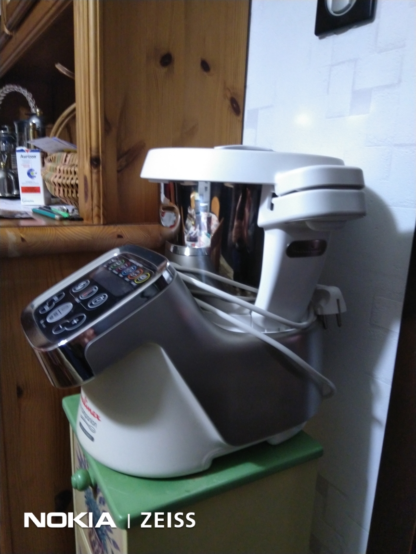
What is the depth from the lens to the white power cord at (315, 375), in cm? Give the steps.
Edges: (171, 264), (330, 381)
Physical size parallel to the image plane: about 25.5 cm
Size in the image = sqrt((330 - 171)^2 + (381 - 264)^2) = 197 px
Focal length: about 430 px
Distance = focal length * physical size / size in the image = 430 * 25.5 / 197 = 55.7 cm
